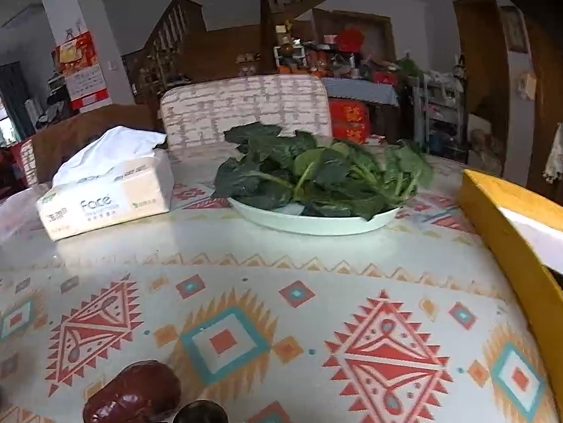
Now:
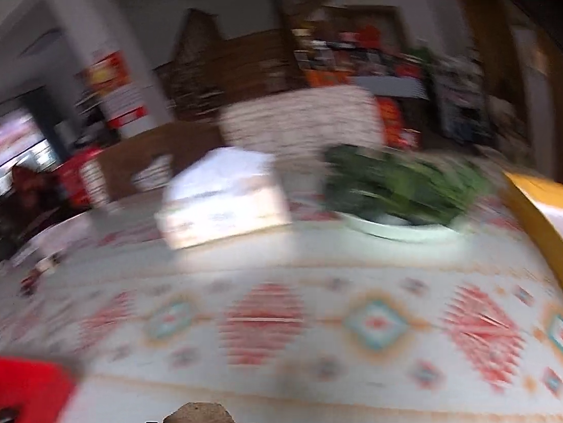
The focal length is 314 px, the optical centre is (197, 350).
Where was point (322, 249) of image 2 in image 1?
[195, 243]
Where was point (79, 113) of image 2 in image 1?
[50, 91]
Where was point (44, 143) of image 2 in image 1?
[10, 119]
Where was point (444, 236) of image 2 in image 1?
[362, 231]
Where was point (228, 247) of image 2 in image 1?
[100, 239]
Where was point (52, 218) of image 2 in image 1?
[4, 197]
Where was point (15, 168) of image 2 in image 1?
out of view
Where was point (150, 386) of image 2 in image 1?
out of view
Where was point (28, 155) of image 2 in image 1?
out of view
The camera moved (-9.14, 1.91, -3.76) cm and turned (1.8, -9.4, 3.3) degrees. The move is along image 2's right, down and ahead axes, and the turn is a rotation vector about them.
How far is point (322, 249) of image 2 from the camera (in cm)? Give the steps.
Same point in image 1: (195, 243)
Lens distortion: too large to triangulate
Depth by eye ≈ 28.7 cm
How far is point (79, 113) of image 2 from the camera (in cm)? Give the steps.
Same point in image 1: (50, 91)
Lens distortion: too large to triangulate
Depth by eye ≈ 504.1 cm
